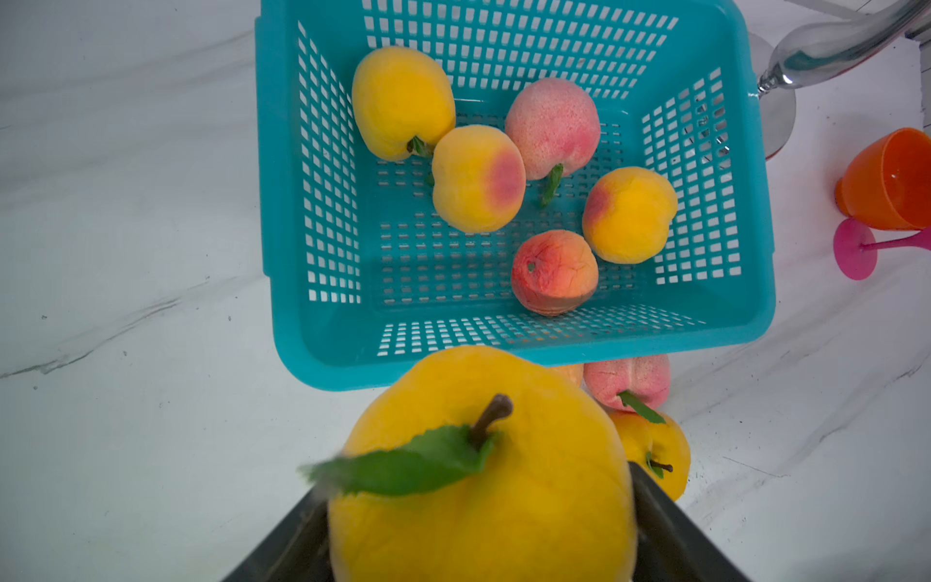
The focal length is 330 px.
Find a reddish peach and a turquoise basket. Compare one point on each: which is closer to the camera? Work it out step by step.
Reddish peach: at (554, 271), depth: about 24.8 cm
Turquoise basket: at (389, 287), depth: about 28.7 cm
Comparison: 24.8 < 28.7
Answer: reddish peach
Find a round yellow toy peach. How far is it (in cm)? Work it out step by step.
Position in the image: (480, 176)
Opposite edges: (434, 178), (525, 178)
Size in pixels = 525 - 434 = 91 px
Actual size: about 7.0 cm
Distance = focal length * actual size / size in pixels = 330 * 7.0 / 91 = 25.4 cm
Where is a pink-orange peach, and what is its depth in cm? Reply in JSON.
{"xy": [551, 124], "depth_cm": 25.2}
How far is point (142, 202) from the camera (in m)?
0.253
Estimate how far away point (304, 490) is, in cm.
26.5
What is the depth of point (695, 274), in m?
0.296
